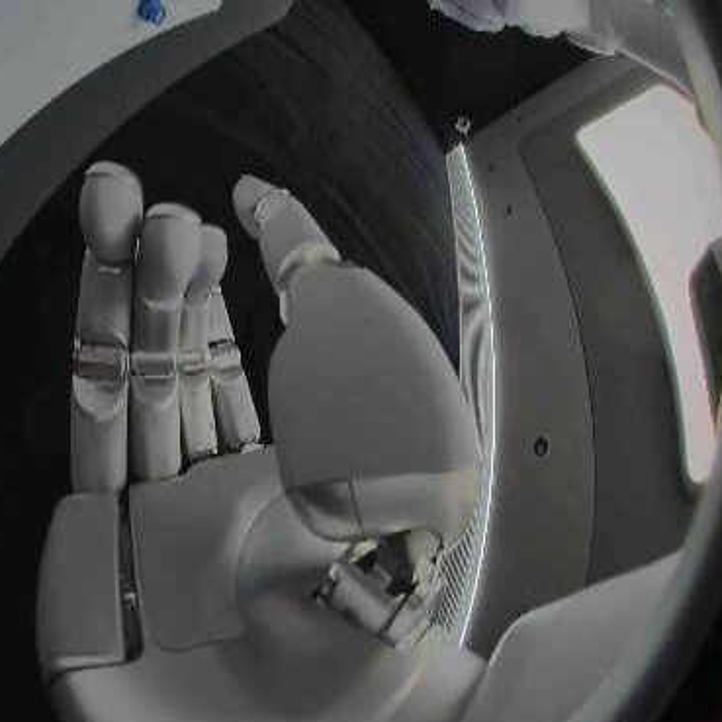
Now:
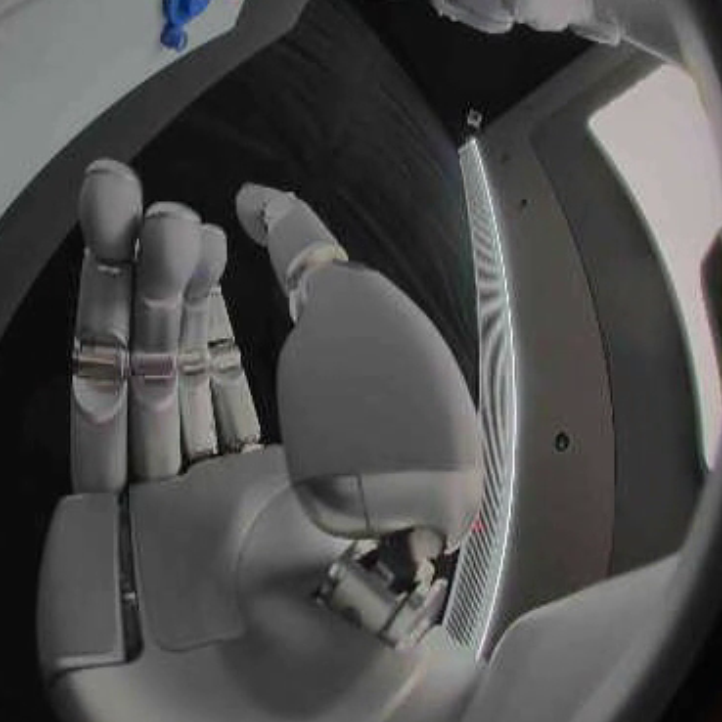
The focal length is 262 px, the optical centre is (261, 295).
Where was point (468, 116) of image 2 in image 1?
[457, 122]
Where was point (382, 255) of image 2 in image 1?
[367, 253]
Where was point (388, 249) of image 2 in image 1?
[371, 247]
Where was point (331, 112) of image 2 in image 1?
[319, 108]
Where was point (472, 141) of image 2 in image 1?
[460, 147]
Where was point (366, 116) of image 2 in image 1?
[355, 114]
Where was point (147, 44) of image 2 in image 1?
[123, 14]
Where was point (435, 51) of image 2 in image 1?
[426, 55]
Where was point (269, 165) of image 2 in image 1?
[253, 156]
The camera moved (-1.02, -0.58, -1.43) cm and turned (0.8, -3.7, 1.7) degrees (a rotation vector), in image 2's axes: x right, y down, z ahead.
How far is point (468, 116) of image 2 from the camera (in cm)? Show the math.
Match in image 1: (457, 122)
Lens distortion: too large to triangulate
Estimated depth ≈ 170.5 cm
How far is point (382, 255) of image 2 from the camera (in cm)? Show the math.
Match in image 1: (367, 253)
Lens distortion: too large to triangulate
Estimated depth ≈ 105.0 cm
